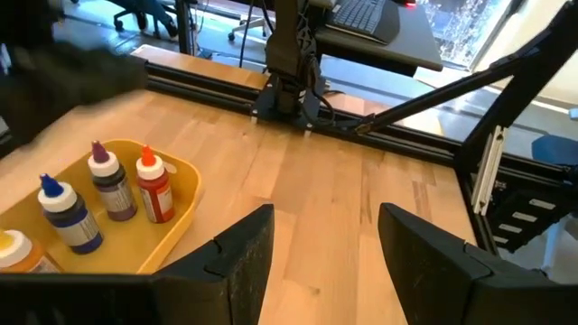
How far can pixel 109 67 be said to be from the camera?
0.167 metres

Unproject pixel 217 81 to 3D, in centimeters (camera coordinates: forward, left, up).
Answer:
(63.0, 16.1, 18.1)

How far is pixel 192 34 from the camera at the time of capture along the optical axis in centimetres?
211.8

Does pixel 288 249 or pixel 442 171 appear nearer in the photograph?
pixel 288 249

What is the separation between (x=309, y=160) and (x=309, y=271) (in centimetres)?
20.9

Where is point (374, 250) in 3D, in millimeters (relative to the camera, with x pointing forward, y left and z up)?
(412, -117, -120)

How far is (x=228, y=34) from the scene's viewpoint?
279.8cm

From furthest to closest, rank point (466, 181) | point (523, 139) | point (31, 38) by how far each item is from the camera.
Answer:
point (523, 139)
point (466, 181)
point (31, 38)

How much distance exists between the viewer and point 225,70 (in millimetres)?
696

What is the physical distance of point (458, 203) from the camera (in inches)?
20.06

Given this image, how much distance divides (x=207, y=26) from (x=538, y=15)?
2.981 meters

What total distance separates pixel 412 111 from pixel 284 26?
0.262 metres

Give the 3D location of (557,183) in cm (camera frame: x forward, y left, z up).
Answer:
(56.2, -51.7, -3.5)

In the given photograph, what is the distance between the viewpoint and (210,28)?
284.2 cm

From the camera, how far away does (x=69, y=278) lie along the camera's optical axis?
0.116 feet

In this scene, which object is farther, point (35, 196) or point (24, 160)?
point (24, 160)

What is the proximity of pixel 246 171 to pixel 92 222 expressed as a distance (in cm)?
22.2

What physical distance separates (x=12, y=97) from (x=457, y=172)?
2.090 ft

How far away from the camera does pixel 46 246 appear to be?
326mm

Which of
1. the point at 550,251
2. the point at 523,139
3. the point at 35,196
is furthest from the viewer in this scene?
the point at 523,139

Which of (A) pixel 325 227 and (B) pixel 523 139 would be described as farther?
(B) pixel 523 139

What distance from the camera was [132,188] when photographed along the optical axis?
0.406 meters

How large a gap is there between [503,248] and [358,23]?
2.242 ft
